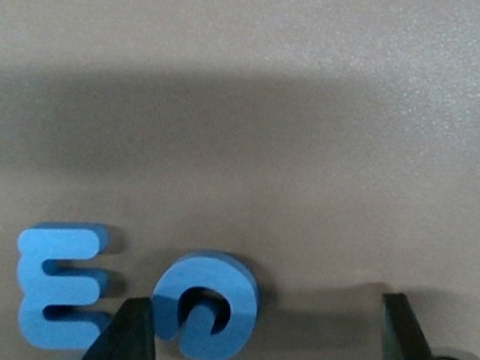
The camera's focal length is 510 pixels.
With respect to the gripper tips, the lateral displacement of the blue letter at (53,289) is 6.2 cm left.
